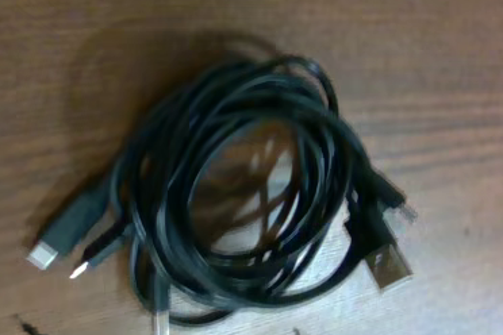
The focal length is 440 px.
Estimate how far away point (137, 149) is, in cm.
14.6
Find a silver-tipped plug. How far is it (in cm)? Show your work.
Position in the image: (386, 264)
Edge pixels: (372, 274), (404, 256)
Size in the image = sqrt((404 - 372)^2 + (274 - 256)^2) = 37 px
Actual size ≈ 1.3 cm
Distance = focal length * actual size / size in the image = 440 * 1.3 / 37 = 15.5 cm
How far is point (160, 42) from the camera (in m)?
0.149
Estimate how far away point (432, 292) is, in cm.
25.7
